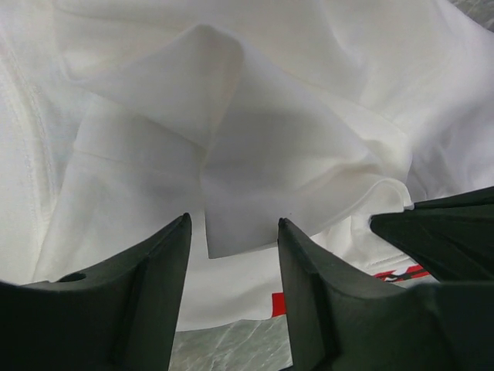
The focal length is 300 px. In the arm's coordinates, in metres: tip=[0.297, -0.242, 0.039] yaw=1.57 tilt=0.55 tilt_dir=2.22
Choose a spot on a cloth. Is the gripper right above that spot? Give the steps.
Cloth: pixel (242, 115)
Where the gripper would land: (223, 207)
Gap right in the picture ~ 0.014 m
Gap up in the picture ~ 0.046 m
Picture right, in the arm's axes = (cos(yaw), sin(yaw)) = (cos(1.57), sin(1.57)) = (0.001, 1.000)
Picture up, in the arm's axes = (-sin(yaw), cos(yaw)) = (-1.000, 0.001)
Move = gap right * picture right + gap up * picture up = 0.014 * (0.001, 1.000) + 0.046 * (-1.000, 0.001) = (-0.046, 0.014) m
Target = tip + move = (0.297, -0.242) + (-0.046, 0.014) = (0.251, -0.228) m
Distance to move = sqrt((-0.046)**2 + 0.014**2) = 0.048 m
Lined up (within 0.02 m)? 0.048 >= 0.02, so no
